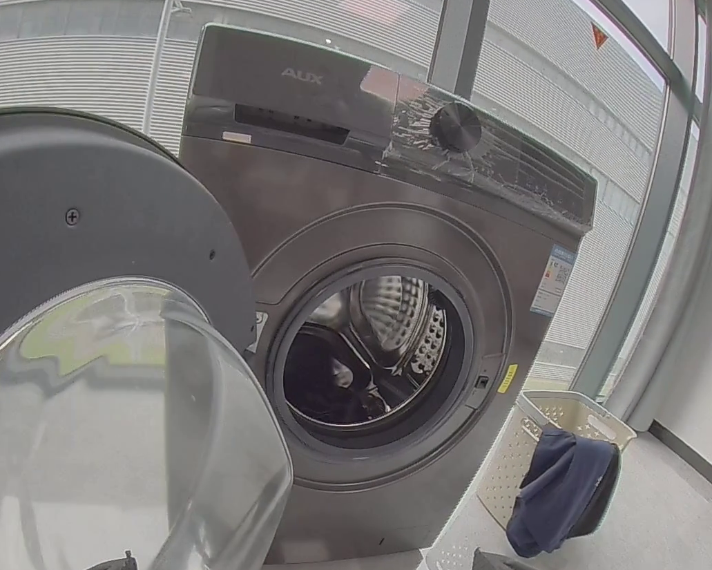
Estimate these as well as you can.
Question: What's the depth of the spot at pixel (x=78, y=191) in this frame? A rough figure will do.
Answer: 132 mm

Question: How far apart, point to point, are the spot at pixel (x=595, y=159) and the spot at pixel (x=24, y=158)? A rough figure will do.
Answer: 2064 mm

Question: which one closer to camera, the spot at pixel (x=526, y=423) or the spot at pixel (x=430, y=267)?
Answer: The spot at pixel (x=430, y=267)

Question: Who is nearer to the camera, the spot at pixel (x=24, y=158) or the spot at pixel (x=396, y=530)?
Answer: The spot at pixel (x=24, y=158)

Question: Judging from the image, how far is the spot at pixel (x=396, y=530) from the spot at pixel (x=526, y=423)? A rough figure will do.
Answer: 452 mm

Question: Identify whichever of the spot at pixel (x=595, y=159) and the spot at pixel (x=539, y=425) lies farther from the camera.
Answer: The spot at pixel (x=595, y=159)

